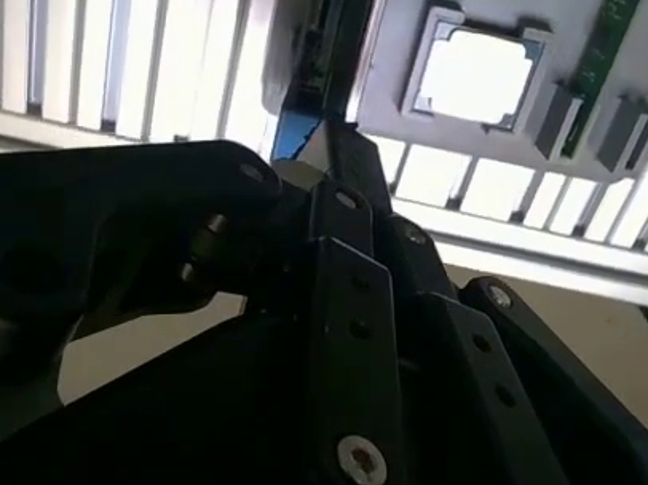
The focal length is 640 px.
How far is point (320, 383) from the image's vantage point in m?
0.075

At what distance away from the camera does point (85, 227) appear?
0.270 feet

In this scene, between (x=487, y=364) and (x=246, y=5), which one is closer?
(x=487, y=364)

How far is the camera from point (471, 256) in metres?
0.389

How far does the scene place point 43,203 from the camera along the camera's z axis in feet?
0.270

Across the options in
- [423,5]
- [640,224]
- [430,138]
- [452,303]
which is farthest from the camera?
[640,224]

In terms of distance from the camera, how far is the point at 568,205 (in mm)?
369

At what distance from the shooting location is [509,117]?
321mm

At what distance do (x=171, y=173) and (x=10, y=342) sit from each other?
1.60 inches

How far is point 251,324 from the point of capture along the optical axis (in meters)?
0.089

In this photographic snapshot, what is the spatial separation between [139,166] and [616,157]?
28.9 cm

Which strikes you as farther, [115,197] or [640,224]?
[640,224]

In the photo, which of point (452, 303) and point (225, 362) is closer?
point (225, 362)

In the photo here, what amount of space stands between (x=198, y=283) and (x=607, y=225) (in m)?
0.327

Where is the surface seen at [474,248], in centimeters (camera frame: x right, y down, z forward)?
(9.2, 0.3, 38.8)

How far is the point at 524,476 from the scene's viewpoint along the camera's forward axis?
0.075 m

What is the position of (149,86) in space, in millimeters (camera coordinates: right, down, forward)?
(-95, -85, 337)

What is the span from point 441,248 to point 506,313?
27.4 centimetres

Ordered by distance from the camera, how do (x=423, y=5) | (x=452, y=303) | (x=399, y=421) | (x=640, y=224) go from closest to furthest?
(x=399, y=421) < (x=452, y=303) < (x=423, y=5) < (x=640, y=224)

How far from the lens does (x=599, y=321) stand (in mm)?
1162

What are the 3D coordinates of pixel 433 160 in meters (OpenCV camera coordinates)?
(0.062, -0.047, 0.356)

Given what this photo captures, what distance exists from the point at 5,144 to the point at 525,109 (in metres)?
0.290

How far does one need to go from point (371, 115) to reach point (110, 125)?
0.147m
